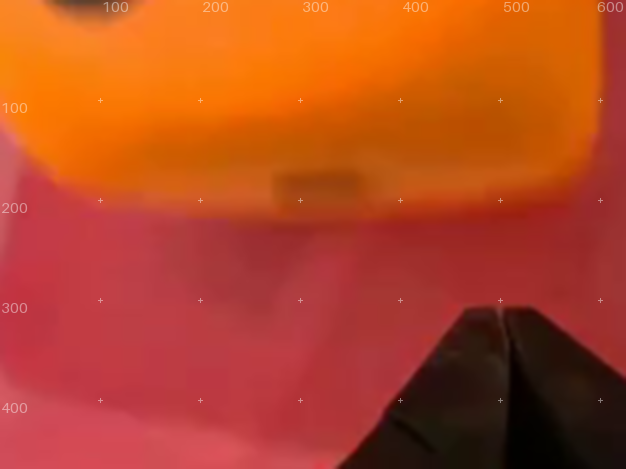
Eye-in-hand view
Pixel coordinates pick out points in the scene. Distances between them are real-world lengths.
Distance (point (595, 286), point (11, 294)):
13.0 centimetres.
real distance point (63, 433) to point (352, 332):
6.8 centimetres.
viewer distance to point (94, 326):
19.9 centimetres.
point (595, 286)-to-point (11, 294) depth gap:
2.9 centimetres.
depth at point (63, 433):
19.8 centimetres.
